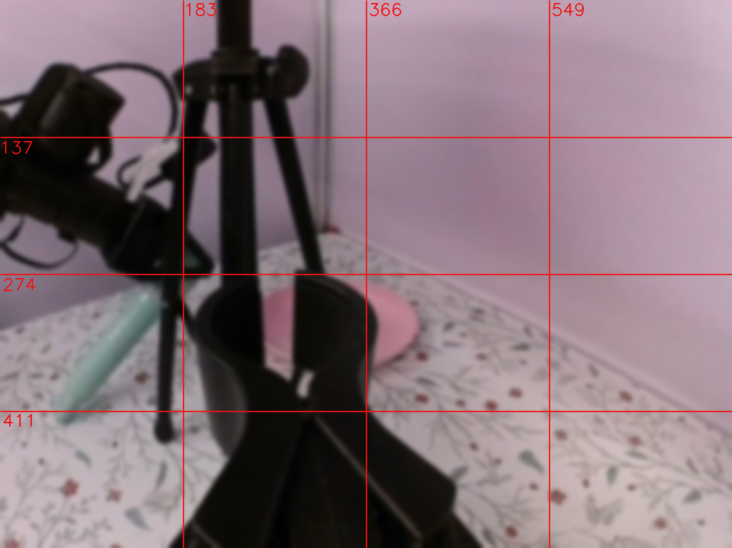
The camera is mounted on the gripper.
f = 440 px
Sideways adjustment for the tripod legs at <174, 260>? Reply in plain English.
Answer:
Looks like 0.09 metres left.
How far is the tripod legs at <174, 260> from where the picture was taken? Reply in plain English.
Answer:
Its depth is about 0.28 metres.
